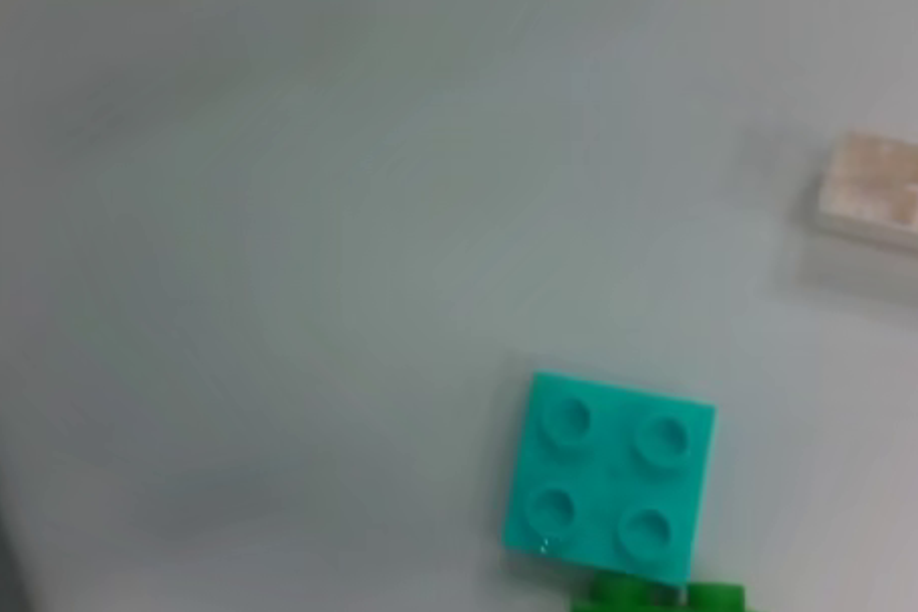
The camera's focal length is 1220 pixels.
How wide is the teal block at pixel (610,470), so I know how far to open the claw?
It measures about 3.0 cm.
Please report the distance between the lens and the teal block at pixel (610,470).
Estimated at 20.8 cm.
